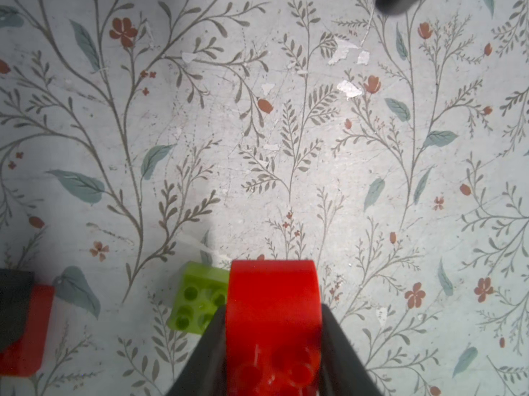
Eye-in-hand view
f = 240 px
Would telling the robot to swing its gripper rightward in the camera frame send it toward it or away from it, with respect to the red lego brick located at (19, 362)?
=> Away from it.
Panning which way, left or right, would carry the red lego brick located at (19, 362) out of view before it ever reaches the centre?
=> Right.
